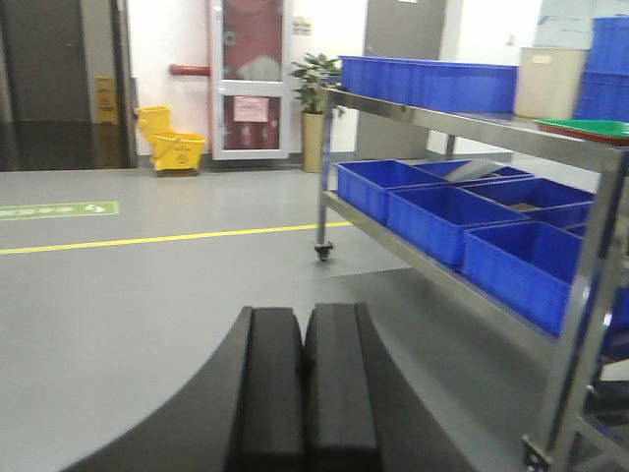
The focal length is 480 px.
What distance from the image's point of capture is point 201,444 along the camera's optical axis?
2.74 inches

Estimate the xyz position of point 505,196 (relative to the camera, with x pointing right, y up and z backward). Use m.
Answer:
(0.850, 0.075, -2.096)

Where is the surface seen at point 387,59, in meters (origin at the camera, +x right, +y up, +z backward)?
(0.299, 0.577, -1.816)

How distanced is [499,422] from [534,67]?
1.153m

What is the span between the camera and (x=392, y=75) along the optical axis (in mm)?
1808

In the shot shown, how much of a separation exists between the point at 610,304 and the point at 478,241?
0.444m

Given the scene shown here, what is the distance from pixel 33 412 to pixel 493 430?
1.354 metres

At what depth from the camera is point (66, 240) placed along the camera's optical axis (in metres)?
2.570

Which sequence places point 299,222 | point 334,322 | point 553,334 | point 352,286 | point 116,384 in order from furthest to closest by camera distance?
point 299,222
point 352,286
point 116,384
point 553,334
point 334,322

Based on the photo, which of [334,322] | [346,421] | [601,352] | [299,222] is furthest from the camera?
[299,222]

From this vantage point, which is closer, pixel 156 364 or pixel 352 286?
pixel 156 364

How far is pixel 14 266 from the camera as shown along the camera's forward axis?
2244 millimetres

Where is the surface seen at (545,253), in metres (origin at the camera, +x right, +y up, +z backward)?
(0.797, -0.132, -1.636)

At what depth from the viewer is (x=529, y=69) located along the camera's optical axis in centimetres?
165.3

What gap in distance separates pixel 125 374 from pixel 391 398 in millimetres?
1685

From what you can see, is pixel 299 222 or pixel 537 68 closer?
pixel 537 68

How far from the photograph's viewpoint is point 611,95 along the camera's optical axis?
146.0cm

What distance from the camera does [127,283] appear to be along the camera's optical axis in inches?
85.03

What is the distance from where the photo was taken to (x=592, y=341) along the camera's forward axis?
3.667ft

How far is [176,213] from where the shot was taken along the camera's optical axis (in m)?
3.063

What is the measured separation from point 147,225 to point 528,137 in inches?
87.57

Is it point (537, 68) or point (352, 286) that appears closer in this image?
point (537, 68)

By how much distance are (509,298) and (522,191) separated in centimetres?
88.3
